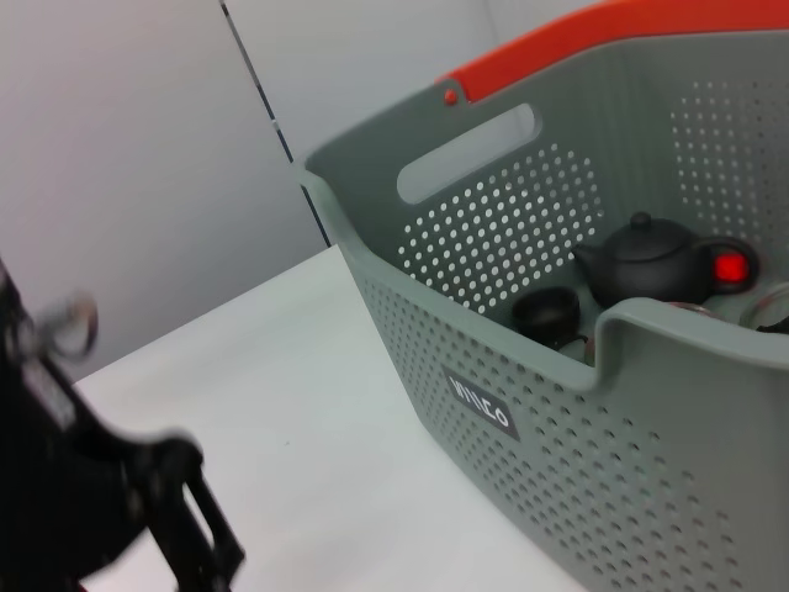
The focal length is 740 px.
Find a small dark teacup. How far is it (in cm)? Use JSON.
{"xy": [545, 310], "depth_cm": 51.9}
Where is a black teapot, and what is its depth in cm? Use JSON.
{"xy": [647, 262], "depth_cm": 48.0}
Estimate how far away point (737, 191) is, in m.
0.476
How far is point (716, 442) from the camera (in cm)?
19.8
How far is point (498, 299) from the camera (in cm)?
52.8
